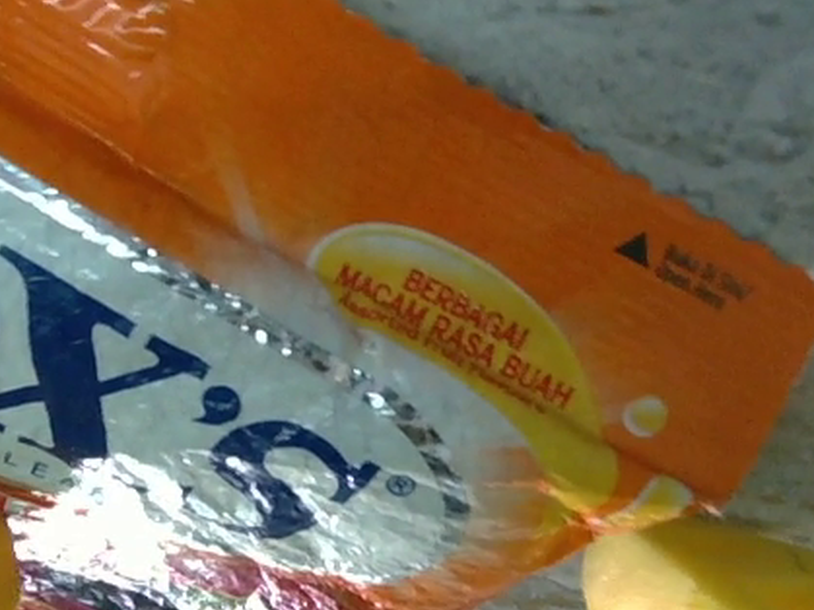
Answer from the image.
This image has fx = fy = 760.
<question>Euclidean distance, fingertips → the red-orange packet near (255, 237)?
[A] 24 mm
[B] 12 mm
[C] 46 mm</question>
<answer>[C]</answer>
